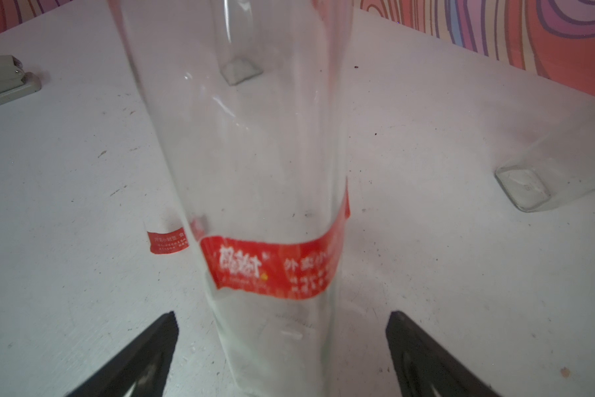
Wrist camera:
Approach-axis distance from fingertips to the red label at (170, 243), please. 107 millimeters
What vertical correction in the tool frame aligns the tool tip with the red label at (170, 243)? down: 42 millimeters
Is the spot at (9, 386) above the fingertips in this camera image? no
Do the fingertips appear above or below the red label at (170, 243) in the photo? below
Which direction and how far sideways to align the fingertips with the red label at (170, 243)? left: 109 millimeters
